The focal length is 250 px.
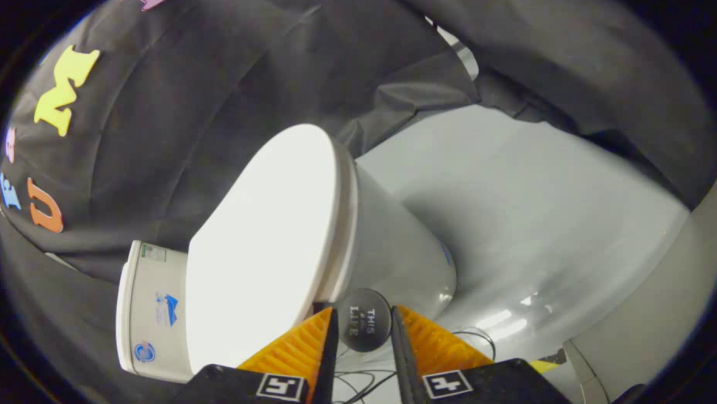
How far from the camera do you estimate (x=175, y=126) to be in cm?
67.6

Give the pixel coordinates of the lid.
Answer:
(266, 239)

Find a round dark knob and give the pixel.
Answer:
[364,319]

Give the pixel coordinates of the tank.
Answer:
[150, 309]

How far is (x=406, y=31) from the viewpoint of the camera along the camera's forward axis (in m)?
0.581

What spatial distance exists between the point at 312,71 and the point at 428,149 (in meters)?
0.517

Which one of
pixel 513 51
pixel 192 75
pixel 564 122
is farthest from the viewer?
pixel 192 75

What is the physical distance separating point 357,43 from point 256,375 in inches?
35.17

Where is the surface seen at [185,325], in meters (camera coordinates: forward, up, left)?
(0.349, -0.283, 0.358)

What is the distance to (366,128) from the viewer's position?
0.965 m

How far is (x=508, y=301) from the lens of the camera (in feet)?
1.252

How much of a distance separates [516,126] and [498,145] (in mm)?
92

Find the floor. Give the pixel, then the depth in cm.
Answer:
(543, 209), 42.2 cm

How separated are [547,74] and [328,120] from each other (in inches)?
32.06

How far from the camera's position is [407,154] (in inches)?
29.81

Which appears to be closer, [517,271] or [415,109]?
[517,271]

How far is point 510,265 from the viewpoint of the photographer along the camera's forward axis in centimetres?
41.9

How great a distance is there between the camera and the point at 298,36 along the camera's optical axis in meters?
0.626

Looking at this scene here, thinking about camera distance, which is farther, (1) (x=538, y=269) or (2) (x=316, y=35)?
(2) (x=316, y=35)

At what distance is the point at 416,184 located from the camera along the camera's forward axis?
2.220ft

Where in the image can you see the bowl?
(396,247)

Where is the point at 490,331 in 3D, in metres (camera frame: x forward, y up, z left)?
(0.368, -0.286, -0.258)
